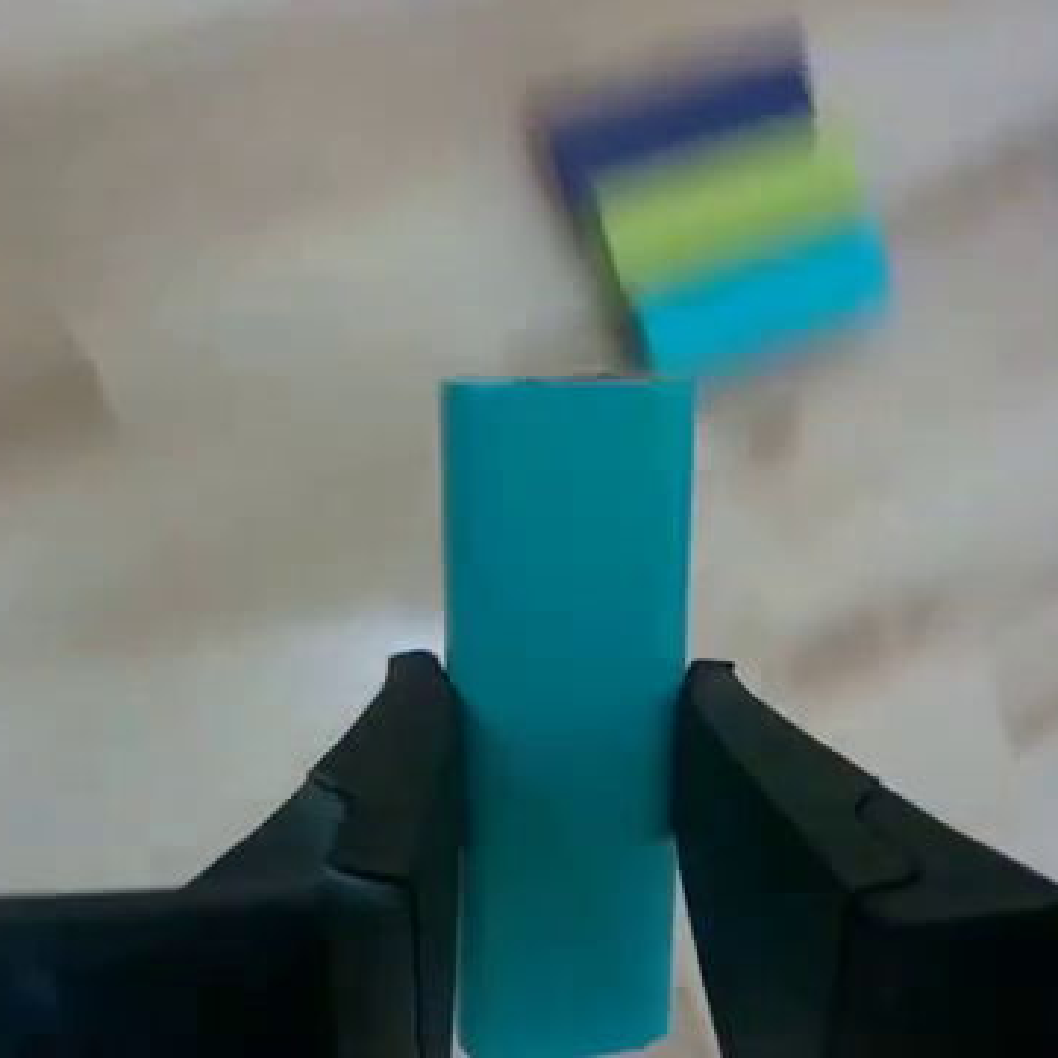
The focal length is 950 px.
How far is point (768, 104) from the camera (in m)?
0.251
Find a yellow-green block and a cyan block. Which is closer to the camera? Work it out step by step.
Yellow-green block: pixel (762, 189), depth ≈ 25.2 cm
Cyan block: pixel (568, 454), depth ≈ 8.9 cm
Depths: 8.9 < 25.2
Closer: cyan block
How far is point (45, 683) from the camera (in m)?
0.231
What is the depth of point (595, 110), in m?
0.240
